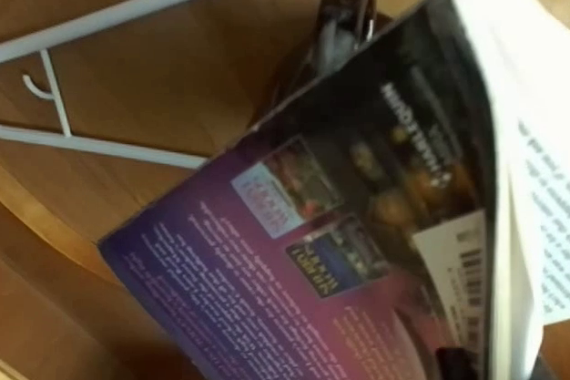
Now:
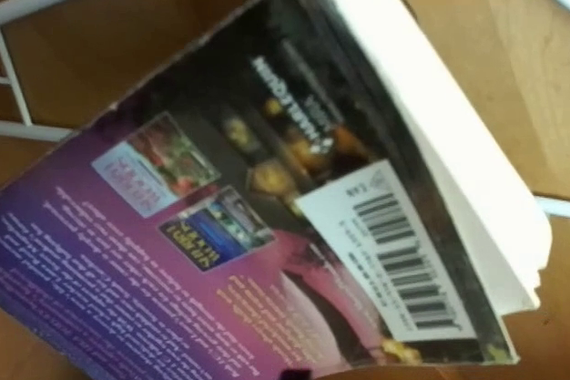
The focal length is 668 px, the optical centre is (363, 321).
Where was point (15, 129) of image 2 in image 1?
[54, 140]
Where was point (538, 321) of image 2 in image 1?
hidden
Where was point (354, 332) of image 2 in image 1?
moved
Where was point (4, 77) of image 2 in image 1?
[48, 92]
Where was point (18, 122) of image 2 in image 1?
[58, 133]
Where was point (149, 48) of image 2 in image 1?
[184, 73]
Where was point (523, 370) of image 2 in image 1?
hidden
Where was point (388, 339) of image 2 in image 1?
moved
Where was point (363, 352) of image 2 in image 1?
moved
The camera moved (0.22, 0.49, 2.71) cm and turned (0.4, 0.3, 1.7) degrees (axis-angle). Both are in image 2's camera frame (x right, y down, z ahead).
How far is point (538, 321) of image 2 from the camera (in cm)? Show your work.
In image 1: hidden, so can't triangulate
Depth ~ 37.1 cm
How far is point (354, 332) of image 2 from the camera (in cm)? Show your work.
In image 1: it moved, so can't triangulate
Depth ~ 20.0 cm
